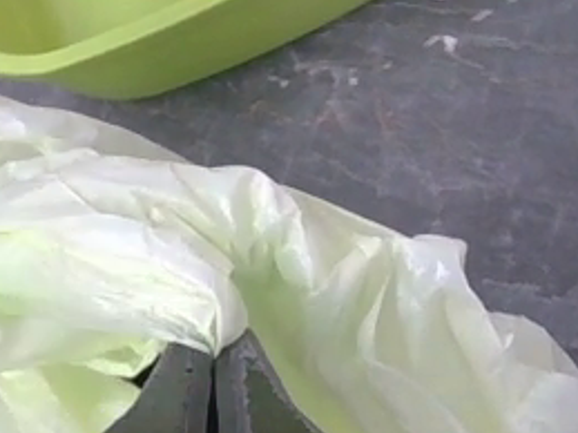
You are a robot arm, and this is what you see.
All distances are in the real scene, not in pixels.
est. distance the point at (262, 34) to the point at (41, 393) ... 10.3 inches.
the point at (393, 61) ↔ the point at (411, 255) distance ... 9.9 inches.
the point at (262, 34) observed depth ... 15.7 inches.
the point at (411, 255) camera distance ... 6.7 inches.
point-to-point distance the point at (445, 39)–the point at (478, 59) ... 0.7 inches.
